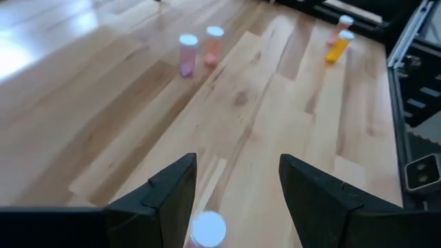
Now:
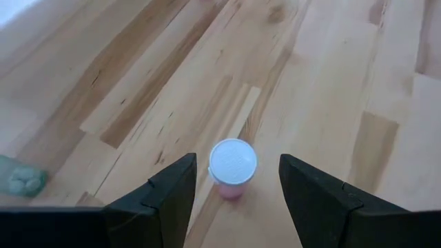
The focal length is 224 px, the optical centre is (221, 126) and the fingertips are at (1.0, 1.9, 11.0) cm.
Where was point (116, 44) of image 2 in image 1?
[107, 112]
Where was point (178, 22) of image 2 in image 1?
[162, 97]
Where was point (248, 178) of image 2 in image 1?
[219, 241]
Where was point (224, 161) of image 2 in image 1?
[199, 229]
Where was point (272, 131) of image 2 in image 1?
[235, 196]
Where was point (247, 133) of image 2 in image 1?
[215, 200]
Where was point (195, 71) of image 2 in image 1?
[175, 142]
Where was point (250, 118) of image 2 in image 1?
[218, 186]
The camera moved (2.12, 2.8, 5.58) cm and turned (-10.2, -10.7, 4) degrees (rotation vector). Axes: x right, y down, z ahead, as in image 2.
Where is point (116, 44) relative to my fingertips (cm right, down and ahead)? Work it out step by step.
Same point in image 1: (107, 112)
Lens distortion: small
Without the rotation = (107, 112) rotated by (10.2, 10.7, -4) degrees = (152, 80)
Parallax in x = 152 − 116 = 36 px
Pixels from centre = 152 − 221 = -69 px
Depth = (focal length × move right − pixels from centre × move ahead) / parallax = (224 × 2.12 − (-69) × 5.58) / 36 = (474.88 − (-385.02)) / 36 = 859.9 / 36 = 23.9 cm
Right of the camera = (x − centre x) × depth / focal length = (116 − 221) × 23.9 / 224 = -11.2 cm
Down from the camera = (y − centre y) × depth / focal length = (44 − 126) × 23.9 / 224 = -8.7 cm
From the fingertips = (right, down, depth) − fingertips = (-11.2, -8.7, 23.9) − (1.0, 1.9, 11.0) = (-12.2, -10.6, 12.9) cm
If I closed now, would that point be between the fingertips? no
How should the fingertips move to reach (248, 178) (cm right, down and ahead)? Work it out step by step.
Same point in image 1: (219, 241)
Lens distortion: small
Without the rotation = (219, 241) rotated by (10.2, 10.7, -4) degrees = (266, 194)
Parallax in x = 266 − 248 = 18 px
Pixels from centre = 266 − 221 = 45 px
Depth = (focal length × move right − pixels from centre × move ahead) / parallax = (224 × 2.12 − 45 × 5.58) / 18 = (474.88 − 251.1) / 18 = 223.78 / 18 = 12.4 cm
Right of the camera = (x − centre x) × depth / focal length = (248 − 221) × 12.4 / 224 = 1.5 cm
Down from the camera = (y − centre y) × depth / focal length = (178 − 126) × 12.4 / 224 = 2.9 cm
From the fingertips = (right, down, depth) − fingertips = (1.5, 2.9, 12.4) − (1.0, 1.9, 11.0) = (0.5, 1.0, 1.4) cm
If I closed now, would that point be between the fingertips? maybe
